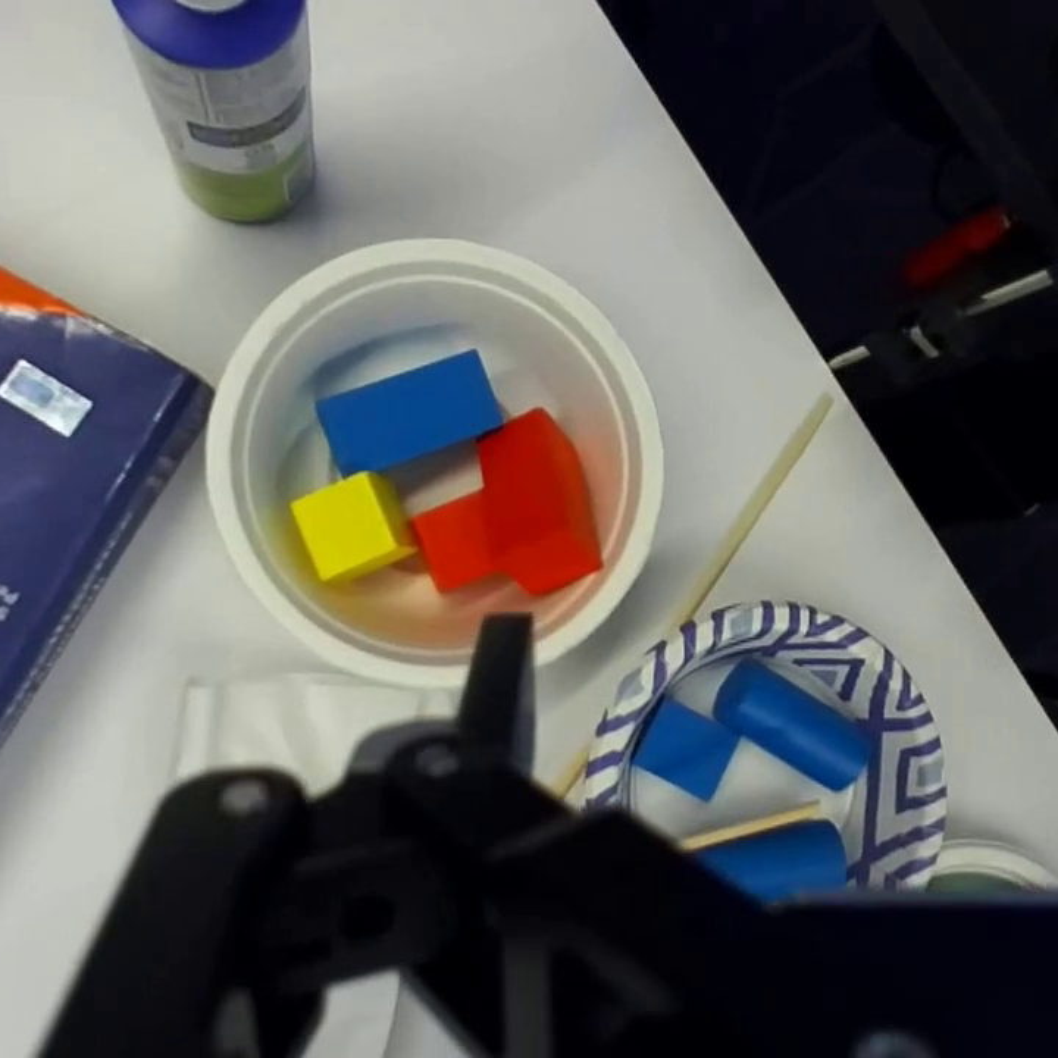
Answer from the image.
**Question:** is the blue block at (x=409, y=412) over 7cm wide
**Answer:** No.

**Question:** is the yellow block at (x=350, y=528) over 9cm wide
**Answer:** No.

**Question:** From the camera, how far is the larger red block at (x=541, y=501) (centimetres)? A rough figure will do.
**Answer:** 38cm.

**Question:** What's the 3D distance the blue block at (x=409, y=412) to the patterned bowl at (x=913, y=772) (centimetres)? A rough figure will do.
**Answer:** 25cm.

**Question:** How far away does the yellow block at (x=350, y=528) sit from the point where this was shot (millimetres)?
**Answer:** 375mm.

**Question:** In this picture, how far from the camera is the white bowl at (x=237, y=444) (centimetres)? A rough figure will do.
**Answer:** 36cm.

